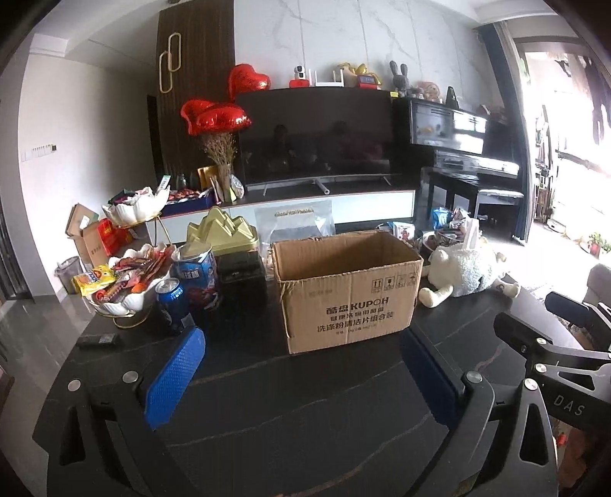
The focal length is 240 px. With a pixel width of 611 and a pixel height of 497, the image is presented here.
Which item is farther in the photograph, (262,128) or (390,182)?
(390,182)

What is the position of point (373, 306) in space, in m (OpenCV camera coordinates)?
(0.109, 0.092, 0.358)

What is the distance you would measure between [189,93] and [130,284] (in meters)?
1.659

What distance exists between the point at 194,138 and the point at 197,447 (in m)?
1.855

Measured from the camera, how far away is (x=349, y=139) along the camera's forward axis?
1.632 meters

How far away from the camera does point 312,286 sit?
0.322 metres

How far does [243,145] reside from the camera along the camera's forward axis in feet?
5.082

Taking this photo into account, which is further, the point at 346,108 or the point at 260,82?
the point at 346,108

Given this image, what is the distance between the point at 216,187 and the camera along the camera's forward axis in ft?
4.992

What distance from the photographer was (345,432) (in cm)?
24.5

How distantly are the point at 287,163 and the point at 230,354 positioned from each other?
59.85 inches

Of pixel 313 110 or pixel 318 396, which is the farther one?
pixel 313 110

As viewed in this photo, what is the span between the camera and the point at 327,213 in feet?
2.035

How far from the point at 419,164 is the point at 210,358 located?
67.57 inches

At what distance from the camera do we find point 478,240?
1.587 ft

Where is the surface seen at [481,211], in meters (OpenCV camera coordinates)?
(1.925, -0.431, 2.035)

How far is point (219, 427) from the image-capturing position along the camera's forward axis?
0.251m

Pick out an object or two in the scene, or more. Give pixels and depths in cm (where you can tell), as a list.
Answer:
- window [554, 133]
- low white cabinet [366, 204]: 156.2 cm
